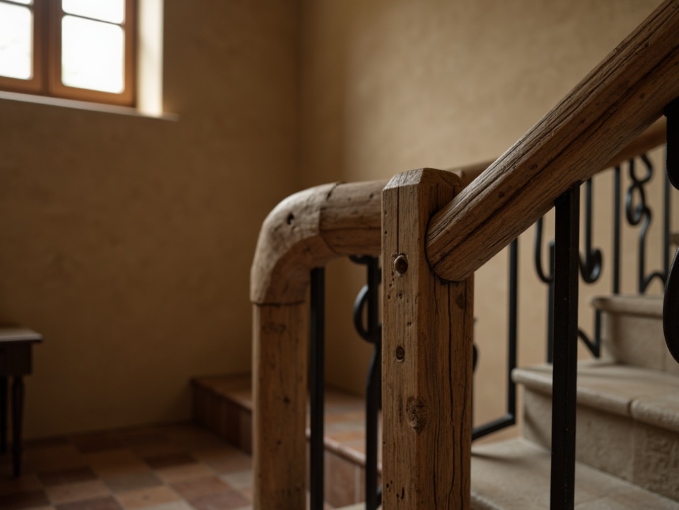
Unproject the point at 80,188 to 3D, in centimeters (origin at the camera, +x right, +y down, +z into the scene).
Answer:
(-156, -40, 355)

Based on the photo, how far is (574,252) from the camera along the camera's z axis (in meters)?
0.77

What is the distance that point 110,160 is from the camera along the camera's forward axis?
3.63 m

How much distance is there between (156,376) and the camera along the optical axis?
3.85 meters

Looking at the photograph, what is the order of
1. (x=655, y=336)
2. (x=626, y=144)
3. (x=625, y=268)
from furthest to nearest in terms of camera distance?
(x=625, y=268)
(x=655, y=336)
(x=626, y=144)

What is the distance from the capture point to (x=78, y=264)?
3.56 metres

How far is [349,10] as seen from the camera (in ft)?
12.9

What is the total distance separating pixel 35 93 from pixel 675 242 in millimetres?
3554

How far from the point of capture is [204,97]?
3.99 meters

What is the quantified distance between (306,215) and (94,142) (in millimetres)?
2743

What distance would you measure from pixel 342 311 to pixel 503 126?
1.76 metres

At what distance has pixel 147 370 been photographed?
3818 mm

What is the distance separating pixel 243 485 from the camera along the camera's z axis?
282cm

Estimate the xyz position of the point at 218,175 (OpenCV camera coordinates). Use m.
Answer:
(-0.83, -0.55, 4.06)

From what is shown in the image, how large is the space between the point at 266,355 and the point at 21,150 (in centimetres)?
264

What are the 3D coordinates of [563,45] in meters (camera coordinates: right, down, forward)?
(0.99, -0.93, 2.62)

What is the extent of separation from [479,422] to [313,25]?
2.95 meters

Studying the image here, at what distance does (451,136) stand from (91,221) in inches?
86.0

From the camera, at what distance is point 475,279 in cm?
312

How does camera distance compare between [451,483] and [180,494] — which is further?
[180,494]

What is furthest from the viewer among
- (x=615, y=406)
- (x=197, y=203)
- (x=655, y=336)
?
(x=197, y=203)

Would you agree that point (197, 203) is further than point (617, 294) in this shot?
Yes

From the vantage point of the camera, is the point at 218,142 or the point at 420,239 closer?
the point at 420,239
